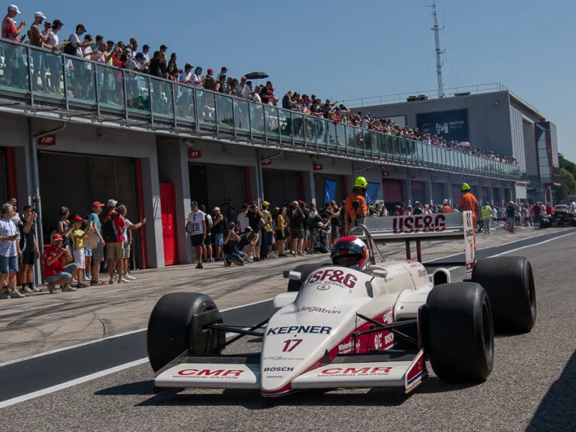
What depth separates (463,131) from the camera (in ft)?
256

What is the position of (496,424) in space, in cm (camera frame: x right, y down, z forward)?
(127, 127, 481)

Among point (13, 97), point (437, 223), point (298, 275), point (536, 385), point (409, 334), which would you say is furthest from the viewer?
point (13, 97)

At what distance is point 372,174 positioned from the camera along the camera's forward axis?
42.9m

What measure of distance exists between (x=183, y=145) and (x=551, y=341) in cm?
1933

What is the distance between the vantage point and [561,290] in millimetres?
12052

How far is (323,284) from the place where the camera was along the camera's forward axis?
6705 millimetres

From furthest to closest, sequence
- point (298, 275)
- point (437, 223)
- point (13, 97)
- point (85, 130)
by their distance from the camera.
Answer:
1. point (85, 130)
2. point (13, 97)
3. point (437, 223)
4. point (298, 275)

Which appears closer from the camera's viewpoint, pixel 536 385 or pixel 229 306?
pixel 536 385

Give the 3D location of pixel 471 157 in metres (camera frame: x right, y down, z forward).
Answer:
(14.14, -4.54, 60.93)

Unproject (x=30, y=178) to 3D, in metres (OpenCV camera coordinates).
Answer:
(-6.34, -0.93, 19.16)

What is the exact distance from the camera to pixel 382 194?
4449cm

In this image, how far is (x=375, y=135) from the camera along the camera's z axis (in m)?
40.1

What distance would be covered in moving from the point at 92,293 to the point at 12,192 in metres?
4.60

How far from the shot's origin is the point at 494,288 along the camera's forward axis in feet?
27.1

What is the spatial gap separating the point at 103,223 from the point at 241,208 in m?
12.2

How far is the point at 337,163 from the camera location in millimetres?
38666

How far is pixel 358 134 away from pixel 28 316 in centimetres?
2665

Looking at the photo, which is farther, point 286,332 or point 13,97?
point 13,97

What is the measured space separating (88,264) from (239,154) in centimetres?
1101

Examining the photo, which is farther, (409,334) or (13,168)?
(13,168)

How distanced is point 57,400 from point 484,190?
69.2 meters

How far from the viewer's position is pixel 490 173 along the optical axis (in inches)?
2641
